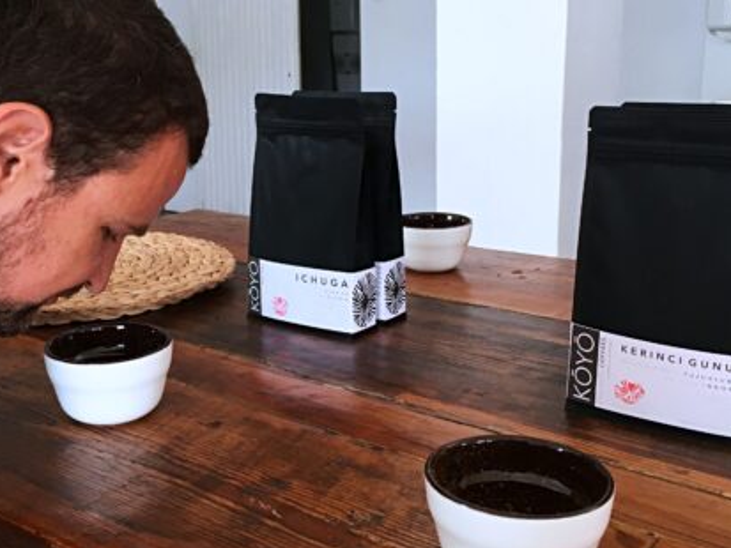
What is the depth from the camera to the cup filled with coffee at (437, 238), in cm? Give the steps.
Opposite edges: (403, 234), (471, 234)
Actual size across the line of sight ≈ 9.8 cm
Apparent size = 471 − 403 = 68 px
Focal length ≈ 910 px
Depth = focal length × actual size ÷ apparent size = 910 × 9.8 ÷ 68 = 131.1 cm
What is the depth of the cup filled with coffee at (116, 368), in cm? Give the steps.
Opposite edges: (43, 360), (172, 360)
Actual size across the line of sight ≈ 11.4 cm
Apparent size = 172 − 43 = 129 px
Depth = focal length × actual size ÷ apparent size = 910 × 11.4 ÷ 129 = 80.4 cm
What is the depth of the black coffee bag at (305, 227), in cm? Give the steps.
Opposite edges: (312, 93), (312, 327)
Actual size across the line of sight ≈ 27.1 cm
Apparent size = 327 − 93 = 234 px
Depth = focal length × actual size ÷ apparent size = 910 × 27.1 ÷ 234 = 105.4 cm
